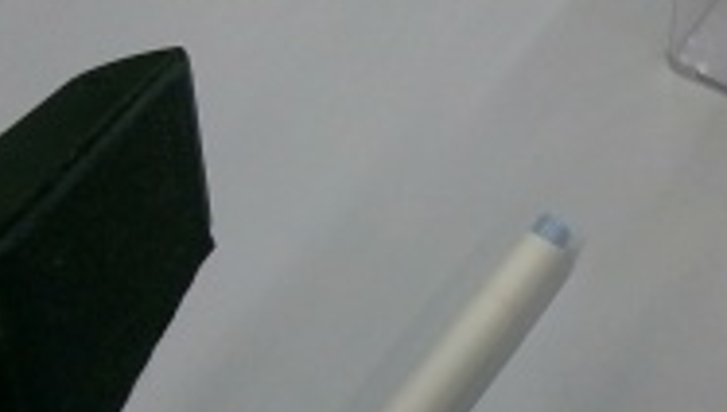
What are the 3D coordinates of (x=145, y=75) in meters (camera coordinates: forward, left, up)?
(0.091, 0.022, 0.014)

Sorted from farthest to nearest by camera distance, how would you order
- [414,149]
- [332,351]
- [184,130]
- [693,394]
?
[414,149] → [332,351] → [693,394] → [184,130]

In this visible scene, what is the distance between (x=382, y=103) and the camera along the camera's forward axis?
278 mm

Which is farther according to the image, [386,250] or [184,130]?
[386,250]

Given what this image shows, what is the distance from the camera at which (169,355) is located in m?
0.249

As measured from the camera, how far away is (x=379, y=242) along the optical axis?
0.252 meters

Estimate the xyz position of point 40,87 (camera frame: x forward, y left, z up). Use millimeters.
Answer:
(316, 113, 43)

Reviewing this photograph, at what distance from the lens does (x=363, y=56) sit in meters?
0.291

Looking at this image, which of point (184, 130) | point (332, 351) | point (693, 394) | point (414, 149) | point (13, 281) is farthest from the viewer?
point (414, 149)

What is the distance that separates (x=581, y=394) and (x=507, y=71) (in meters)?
0.110

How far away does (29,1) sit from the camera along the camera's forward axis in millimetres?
341

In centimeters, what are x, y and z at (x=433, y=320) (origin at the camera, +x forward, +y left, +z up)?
(23.5, -2.0, -3.1)

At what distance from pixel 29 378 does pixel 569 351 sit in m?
0.171

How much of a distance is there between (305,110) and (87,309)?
20.8cm

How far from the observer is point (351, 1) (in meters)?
0.305

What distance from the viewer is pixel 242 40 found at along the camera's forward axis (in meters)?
0.306

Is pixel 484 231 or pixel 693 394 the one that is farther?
pixel 484 231

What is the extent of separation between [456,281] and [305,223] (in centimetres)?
5.1

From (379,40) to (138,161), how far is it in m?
0.215

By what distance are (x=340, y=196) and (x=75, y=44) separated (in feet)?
0.419

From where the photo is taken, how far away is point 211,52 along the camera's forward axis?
1.005ft

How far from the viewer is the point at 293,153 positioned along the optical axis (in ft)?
0.904

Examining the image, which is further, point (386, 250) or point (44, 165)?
point (386, 250)
